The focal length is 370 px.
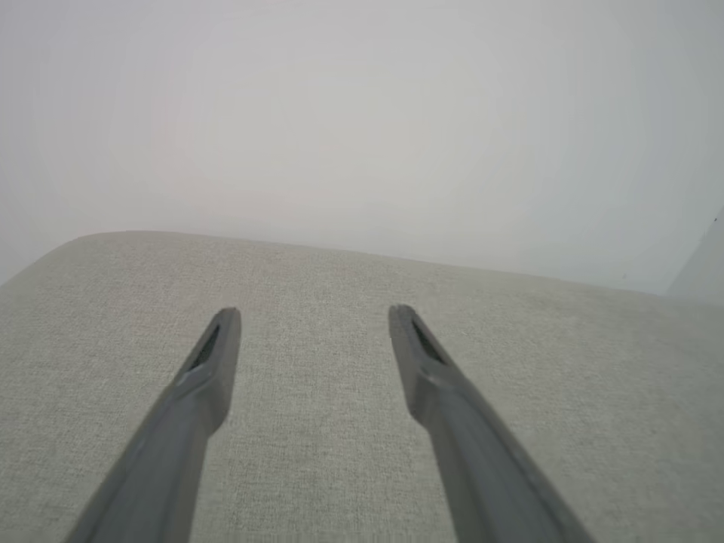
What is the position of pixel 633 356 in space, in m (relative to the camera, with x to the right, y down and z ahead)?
(0.251, 0.079, 0.370)

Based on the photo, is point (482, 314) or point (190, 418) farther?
point (482, 314)

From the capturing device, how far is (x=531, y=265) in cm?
72.1

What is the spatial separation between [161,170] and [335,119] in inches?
11.31

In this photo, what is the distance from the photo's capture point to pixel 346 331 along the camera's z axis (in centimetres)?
32.4

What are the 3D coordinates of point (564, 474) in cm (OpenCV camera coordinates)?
(12.6, 12.7, 24.5)

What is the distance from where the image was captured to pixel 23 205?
559 millimetres

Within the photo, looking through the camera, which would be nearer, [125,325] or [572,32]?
[125,325]

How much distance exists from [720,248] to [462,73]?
66.6cm

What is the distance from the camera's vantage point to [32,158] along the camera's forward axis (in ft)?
1.71

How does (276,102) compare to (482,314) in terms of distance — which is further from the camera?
(276,102)

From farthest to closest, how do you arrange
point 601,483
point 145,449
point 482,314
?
point 482,314
point 601,483
point 145,449

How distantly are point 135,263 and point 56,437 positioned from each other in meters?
0.22

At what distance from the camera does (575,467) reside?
9.89 inches

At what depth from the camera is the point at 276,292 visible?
0.36 meters

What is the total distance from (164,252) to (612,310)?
0.52 metres

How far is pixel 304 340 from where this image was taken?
0.999 ft

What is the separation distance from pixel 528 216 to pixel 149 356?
0.62 meters

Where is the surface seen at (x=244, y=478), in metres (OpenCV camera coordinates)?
(-0.065, 0.116, 0.204)

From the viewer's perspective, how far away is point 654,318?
45.8cm

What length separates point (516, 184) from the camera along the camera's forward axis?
639mm

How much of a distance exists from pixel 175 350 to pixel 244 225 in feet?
1.23

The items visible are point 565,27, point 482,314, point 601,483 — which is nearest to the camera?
point 601,483
